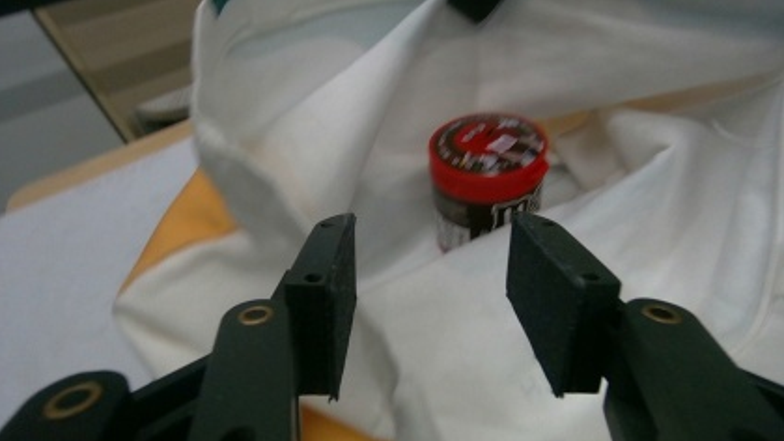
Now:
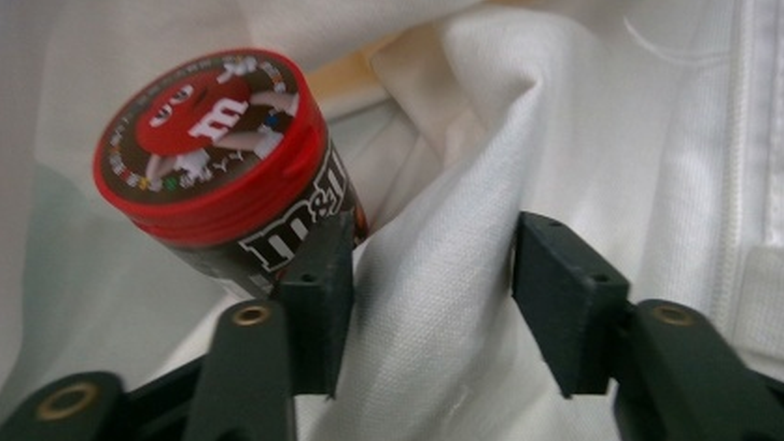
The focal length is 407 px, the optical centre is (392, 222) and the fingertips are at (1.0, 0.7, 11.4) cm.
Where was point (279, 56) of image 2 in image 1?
[529, 121]
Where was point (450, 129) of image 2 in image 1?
[605, 180]
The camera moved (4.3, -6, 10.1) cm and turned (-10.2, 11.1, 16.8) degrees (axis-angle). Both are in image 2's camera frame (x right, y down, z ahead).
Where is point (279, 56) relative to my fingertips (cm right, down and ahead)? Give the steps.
Match in image 1: (529, 121)
Lens distortion: small
Without the rotation = (529, 121) rotated by (10.2, -11.1, -16.8) degrees = (407, 20)
Disparity in x = 407 − 279 = 128 px
Pixels from centre = 407 − 392 = 15 px
Depth = (focal length × move right − pixels from centre × move ahead) ÷ disparity = (407 × 4.3 − 15 × 10.1) ÷ 128 = (1750.1 − 151.5) ÷ 128 = 1598.6 ÷ 128 = 12.5 cm
Right of the camera = (x − centre x) × depth ÷ focal length = (279 − 392) × 12.5 ÷ 407 = -3.5 cm
Down from the camera = (y − centre y) × depth ÷ focal length = (56 − 222) × 12.5 ÷ 407 = -5.1 cm
From the fingertips = (right, down, depth) − fingertips = (-3.5, -5.1, 12.5) − (1.0, 0.7, 11.4) = (-4.5, -5.8, 1.1) cm
Between the fingers? no
